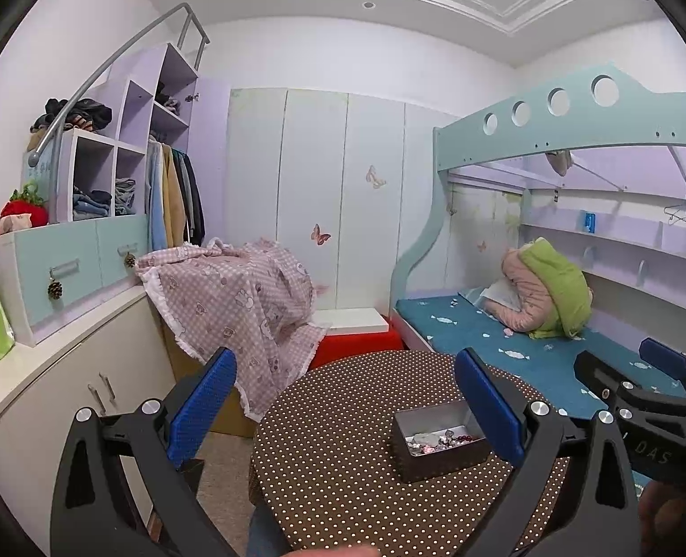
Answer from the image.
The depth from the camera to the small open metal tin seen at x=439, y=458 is 285 millimetres.
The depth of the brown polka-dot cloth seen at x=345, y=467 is 328 millimetres.
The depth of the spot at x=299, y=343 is 1453 millimetres.
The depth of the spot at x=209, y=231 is 1505 millimetres.
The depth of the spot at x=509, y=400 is 71 millimetres.
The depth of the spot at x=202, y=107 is 1289 millimetres.
